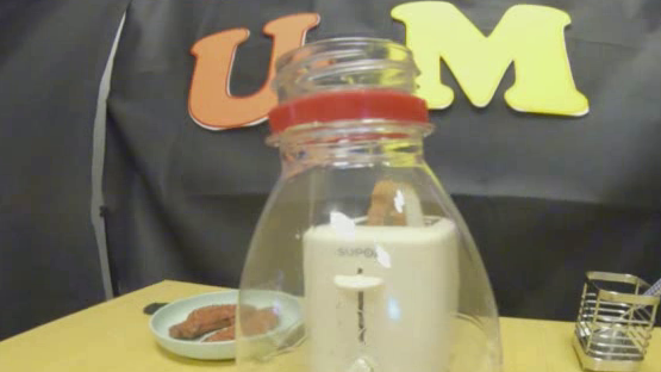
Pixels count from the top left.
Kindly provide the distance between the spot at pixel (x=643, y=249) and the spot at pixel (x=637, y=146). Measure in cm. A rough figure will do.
~20 centimetres

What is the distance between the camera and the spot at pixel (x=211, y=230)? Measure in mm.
~788 millimetres

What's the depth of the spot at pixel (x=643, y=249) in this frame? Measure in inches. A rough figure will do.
~18 inches

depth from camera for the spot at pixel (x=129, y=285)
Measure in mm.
~913 millimetres

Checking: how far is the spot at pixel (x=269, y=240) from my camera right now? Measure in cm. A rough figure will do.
~8 centimetres

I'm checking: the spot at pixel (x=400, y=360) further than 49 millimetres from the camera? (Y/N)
Y

